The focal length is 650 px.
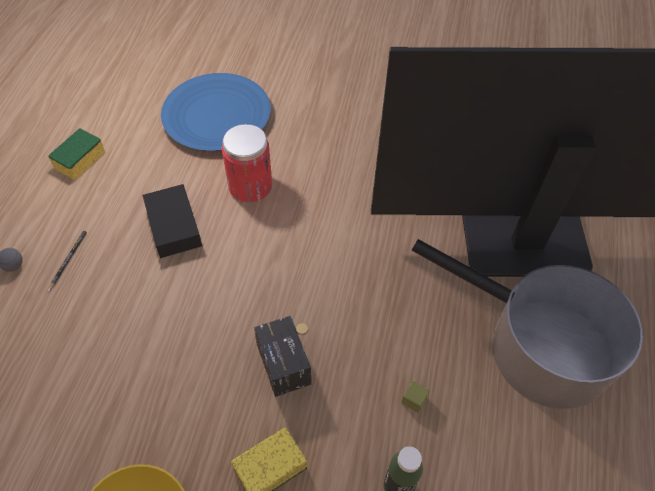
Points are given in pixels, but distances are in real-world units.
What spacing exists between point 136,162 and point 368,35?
2.080 feet

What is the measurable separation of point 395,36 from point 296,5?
266mm

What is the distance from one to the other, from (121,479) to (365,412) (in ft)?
1.24

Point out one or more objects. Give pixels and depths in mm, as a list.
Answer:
- monitor [556, 142]: 991 mm
- ball [9, 259]: 1139 mm
- jar [247, 163]: 1171 mm
- sponge [77, 154]: 1278 mm

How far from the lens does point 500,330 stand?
1.05m

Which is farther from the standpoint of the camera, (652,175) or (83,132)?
(83,132)

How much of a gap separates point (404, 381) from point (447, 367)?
0.08m

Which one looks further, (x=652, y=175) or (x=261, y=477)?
(x=652, y=175)

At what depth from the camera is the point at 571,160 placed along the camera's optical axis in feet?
3.29

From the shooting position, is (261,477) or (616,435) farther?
(616,435)

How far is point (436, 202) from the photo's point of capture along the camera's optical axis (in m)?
1.13

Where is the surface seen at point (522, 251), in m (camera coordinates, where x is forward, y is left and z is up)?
(1.199, -0.356, -0.012)

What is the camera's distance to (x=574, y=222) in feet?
4.06

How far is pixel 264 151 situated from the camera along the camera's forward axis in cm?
118.4

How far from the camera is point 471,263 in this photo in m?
1.18

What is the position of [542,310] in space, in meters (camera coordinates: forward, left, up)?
(1.138, -0.371, -0.112)

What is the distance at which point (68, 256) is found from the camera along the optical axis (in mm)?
1180

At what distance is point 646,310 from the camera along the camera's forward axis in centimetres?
114.6
